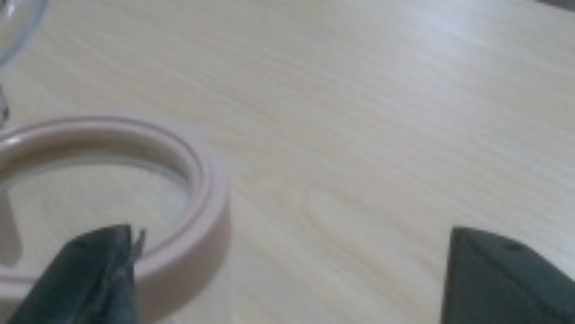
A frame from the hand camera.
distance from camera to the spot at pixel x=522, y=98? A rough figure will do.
16 in.
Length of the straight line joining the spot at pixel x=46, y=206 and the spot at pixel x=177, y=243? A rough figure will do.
2 in.
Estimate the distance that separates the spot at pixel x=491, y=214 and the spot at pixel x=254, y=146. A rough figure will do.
5 in.
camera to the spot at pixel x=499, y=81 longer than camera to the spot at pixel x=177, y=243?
Yes.
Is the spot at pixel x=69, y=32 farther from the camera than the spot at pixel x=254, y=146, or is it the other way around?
The spot at pixel x=69, y=32.
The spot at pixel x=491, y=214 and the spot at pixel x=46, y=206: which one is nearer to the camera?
The spot at pixel x=46, y=206.
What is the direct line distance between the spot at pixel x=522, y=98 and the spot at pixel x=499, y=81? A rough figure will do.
1 in.
